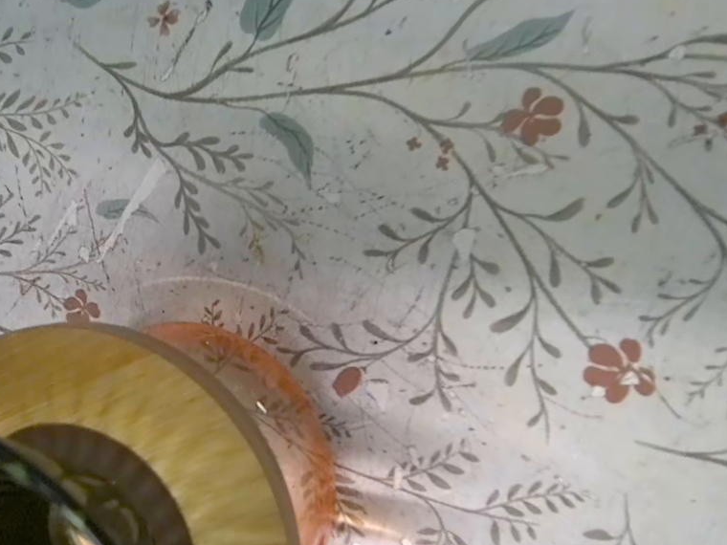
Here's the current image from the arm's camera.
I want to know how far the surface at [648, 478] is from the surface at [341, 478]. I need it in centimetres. 9.1 centimeters
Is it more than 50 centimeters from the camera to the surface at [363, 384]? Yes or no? no
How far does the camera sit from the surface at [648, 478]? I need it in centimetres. 21.6 centimeters
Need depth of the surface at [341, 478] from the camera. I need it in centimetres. 22.1 centimeters
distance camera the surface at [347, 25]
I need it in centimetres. 22.3 centimeters
